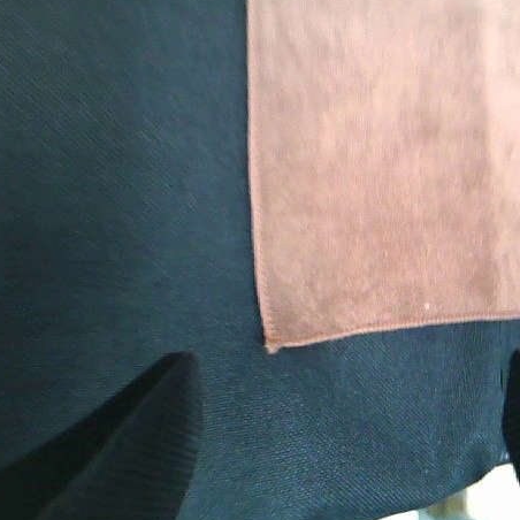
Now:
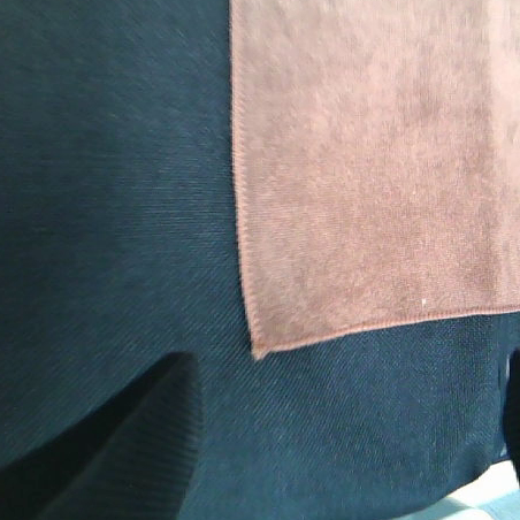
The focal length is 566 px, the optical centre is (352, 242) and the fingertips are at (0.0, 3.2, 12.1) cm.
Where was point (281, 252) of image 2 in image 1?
[292, 258]
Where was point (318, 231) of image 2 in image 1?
[326, 239]
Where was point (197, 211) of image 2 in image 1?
[217, 219]
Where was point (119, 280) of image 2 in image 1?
[147, 278]
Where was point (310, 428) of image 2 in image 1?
[318, 420]
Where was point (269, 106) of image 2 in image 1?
[282, 128]
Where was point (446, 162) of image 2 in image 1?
[447, 178]
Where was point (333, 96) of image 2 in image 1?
[339, 118]
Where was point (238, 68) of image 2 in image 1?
[255, 96]
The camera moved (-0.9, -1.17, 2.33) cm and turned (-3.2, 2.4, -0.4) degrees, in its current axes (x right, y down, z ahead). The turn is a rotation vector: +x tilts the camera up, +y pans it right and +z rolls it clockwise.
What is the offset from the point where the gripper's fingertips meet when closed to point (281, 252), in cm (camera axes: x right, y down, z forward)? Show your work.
Same point in image 1: (292, 258)
Lens distortion: small
Corrected for the turn = (292, 258) rotated by (3.2, -2.4, 0.4) degrees = (268, 226)
Disparity in y = 226 − 252 = -26 px
Pixels from centre = 226 − 242 = -16 px
Depth = (focal length × move down − pixels from centre × move ahead) ÷ disparity = (566 × (-1.17) − (-16) × 2.33) ÷ (-26) = (-662.22 − (-37.28)) ÷ (-26) = -624.94 ÷ (-26) = 24.0 cm
Right of the camera = (x − centre x) × depth ÷ focal length = (281 − 352) × 24.0 ÷ 566 = -3.0 cm
Down from the camera = (y − centre y) × depth ÷ focal length = (252 − 242) × 24.0 ÷ 566 = 0.4 cm
Offset = (right, down, depth) − fingertips = (-3.0, 0.4, 24.0) − (0.0, 3.2, 12.1) = (-3.0, -2.8, 11.9) cm
Between the fingers? no
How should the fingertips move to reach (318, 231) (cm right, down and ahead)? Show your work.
Same point in image 1: (326, 239)
Lens distortion: small
Corrected for the turn = (326, 239) rotated by (3.2, -2.4, 0.4) degrees = (302, 207)
Disparity in y = 207 − 231 = -24 px
Pixels from centre = 207 − 242 = -35 px
Depth = (focal length × move down − pixels from centre × move ahead) ÷ disparity = (566 × (-1.17) − (-35) × 2.33) ÷ (-24) = (-662.22 − (-81.55)) ÷ (-24) = -580.67 ÷ (-24) = 24.2 cm
Right of the camera = (x − centre x) × depth ÷ focal length = (318 − 352) × 24.2 ÷ 566 = -1.5 cm
Down from the camera = (y − centre y) × depth ÷ focal length = (231 − 242) × 24.2 ÷ 566 = -0.5 cm
Offset = (right, down, depth) − fingertips = (-1.5, -0.5, 24.2) − (0.0, 3.2, 12.1) = (-1.5, -3.7, 12.1) cm
Between the fingers? no
